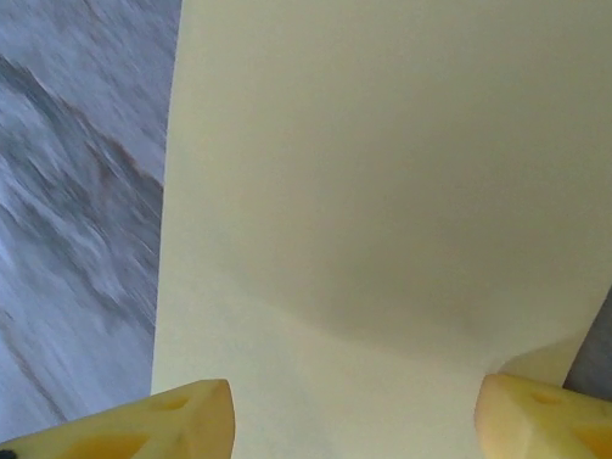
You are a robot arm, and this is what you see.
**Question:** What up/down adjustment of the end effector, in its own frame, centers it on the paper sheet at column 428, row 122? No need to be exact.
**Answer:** 5 centimetres up.

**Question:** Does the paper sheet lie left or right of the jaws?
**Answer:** Right.

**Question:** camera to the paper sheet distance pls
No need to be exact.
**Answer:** Approximately 9 centimetres.

